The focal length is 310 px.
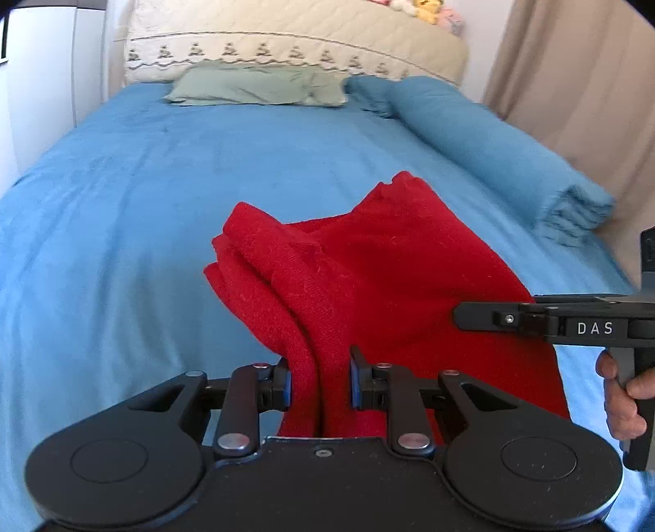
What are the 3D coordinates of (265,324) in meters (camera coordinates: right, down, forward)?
(-0.027, 0.020, 0.140)

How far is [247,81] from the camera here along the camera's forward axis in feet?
2.954

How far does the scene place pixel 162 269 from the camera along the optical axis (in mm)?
310

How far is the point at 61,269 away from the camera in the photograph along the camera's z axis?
266 mm

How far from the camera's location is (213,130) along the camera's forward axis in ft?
2.150

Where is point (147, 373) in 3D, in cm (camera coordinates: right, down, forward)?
(-15.2, 7.8, 22.3)

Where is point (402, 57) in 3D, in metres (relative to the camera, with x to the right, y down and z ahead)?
(0.416, -1.182, 1.230)

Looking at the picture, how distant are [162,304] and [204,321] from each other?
1.98 inches

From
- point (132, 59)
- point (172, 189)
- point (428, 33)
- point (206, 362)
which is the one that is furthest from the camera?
point (428, 33)

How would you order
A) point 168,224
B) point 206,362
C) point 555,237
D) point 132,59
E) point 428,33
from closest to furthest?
point 206,362, point 168,224, point 555,237, point 132,59, point 428,33

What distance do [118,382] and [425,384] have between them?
0.802ft

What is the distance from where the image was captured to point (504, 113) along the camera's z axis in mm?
1082

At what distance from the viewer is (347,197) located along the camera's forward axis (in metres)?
0.519

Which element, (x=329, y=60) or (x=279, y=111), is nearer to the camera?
(x=279, y=111)

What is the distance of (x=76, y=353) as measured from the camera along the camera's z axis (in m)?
0.209

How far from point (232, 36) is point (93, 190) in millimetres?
1159

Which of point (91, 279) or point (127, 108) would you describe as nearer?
point (91, 279)

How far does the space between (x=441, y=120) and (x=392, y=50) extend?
762 mm

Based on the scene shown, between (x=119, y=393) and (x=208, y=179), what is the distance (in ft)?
1.248

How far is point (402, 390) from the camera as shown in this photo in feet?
0.278

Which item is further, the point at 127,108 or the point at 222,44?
the point at 222,44

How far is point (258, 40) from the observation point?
1.048 metres

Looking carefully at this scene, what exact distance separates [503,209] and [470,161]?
201mm
